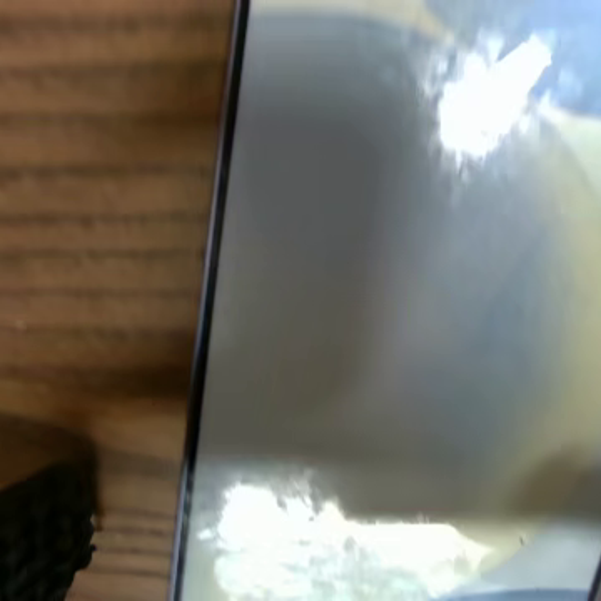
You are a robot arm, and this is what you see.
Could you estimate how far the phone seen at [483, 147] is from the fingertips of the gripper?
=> roughly 6.3 cm
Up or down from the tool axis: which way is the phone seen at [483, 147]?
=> up
